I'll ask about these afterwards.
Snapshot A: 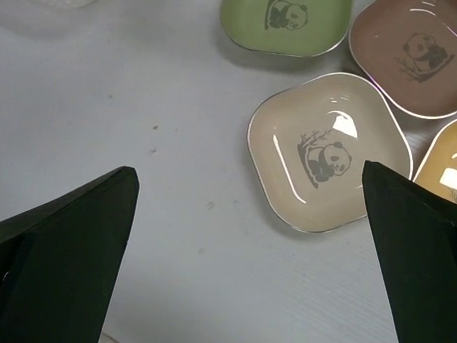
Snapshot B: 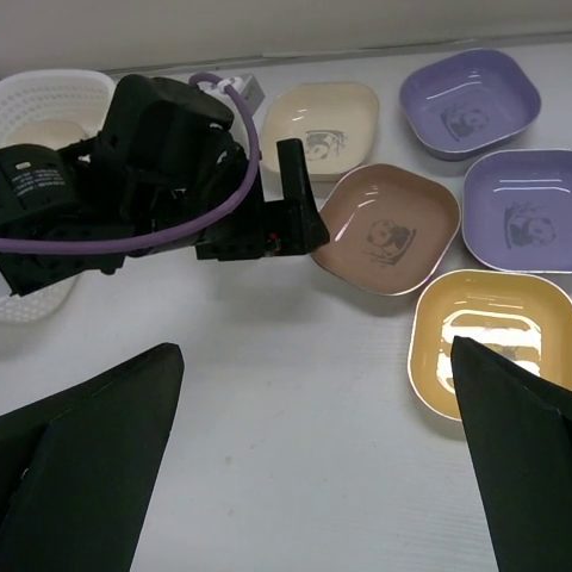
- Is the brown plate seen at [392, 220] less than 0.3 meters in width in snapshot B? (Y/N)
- Y
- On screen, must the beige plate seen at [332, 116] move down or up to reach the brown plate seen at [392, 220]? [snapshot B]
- down
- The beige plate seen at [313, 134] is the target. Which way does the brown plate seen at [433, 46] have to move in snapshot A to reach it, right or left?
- left
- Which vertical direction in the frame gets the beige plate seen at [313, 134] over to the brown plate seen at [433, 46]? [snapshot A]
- up
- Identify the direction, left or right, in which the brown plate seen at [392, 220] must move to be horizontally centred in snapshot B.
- left
